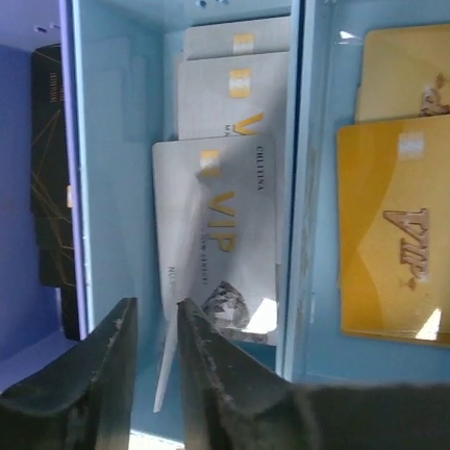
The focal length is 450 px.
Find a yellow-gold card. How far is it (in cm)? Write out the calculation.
Location: (416, 161)
Opposite edges: (417, 118), (417, 338)
Apparent size = 338 − 118 = 220 px
Actual size ≈ 8.8 cm
Distance from the camera = focal length × actual size ÷ apparent size = 450 × 8.8 ÷ 220 = 18.0 cm
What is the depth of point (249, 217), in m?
0.19
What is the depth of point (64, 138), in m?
0.22
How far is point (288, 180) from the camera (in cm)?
13.2
